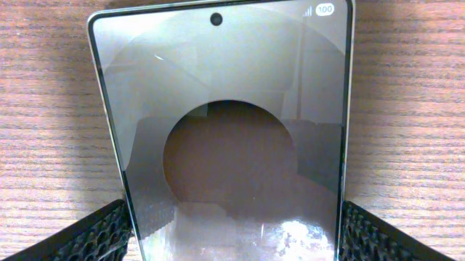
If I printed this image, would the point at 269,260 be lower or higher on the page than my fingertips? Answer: lower
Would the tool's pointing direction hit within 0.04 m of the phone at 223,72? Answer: nope
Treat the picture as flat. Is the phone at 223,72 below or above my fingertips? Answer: above
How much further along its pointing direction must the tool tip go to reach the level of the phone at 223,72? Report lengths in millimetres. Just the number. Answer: 6
